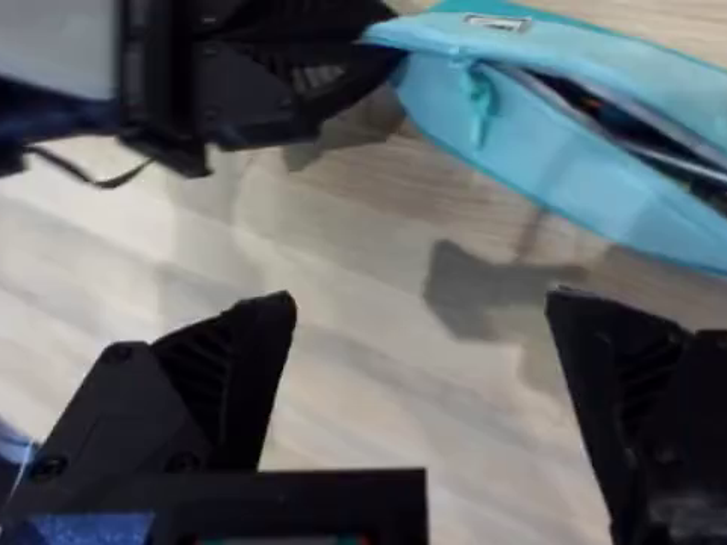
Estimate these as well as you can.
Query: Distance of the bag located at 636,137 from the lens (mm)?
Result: Around 214 mm.
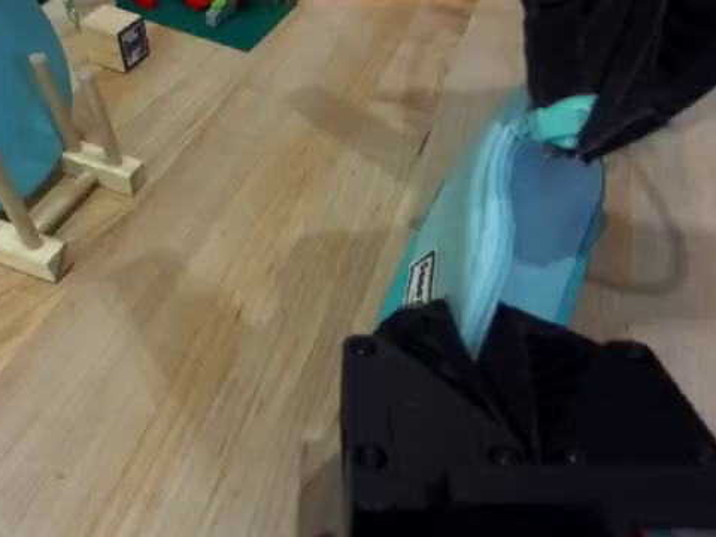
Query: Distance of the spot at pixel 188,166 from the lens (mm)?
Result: Around 322 mm.
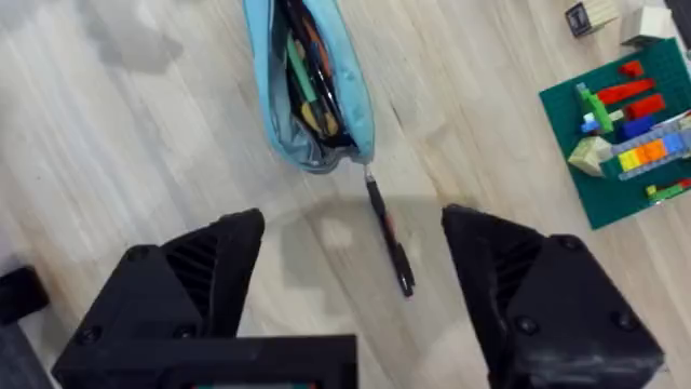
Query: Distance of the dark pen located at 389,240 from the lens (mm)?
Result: Around 414 mm.
